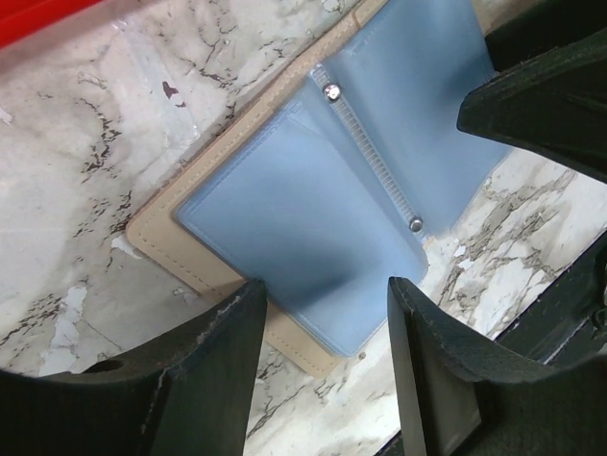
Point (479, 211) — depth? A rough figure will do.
209 mm.
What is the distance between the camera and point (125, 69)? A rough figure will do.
116 mm.
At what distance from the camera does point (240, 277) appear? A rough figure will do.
151 mm.
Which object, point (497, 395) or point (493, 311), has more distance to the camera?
Point (493, 311).
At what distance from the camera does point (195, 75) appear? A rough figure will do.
125 mm.
